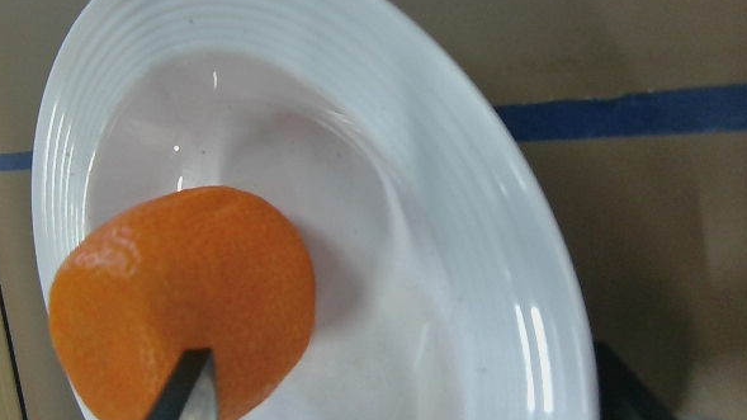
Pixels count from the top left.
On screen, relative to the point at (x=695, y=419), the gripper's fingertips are higher.
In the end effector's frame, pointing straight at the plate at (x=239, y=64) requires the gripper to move up.
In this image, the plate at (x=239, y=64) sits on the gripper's left.
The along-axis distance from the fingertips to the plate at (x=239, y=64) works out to 2.2 cm.
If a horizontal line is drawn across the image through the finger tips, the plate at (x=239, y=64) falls above it.
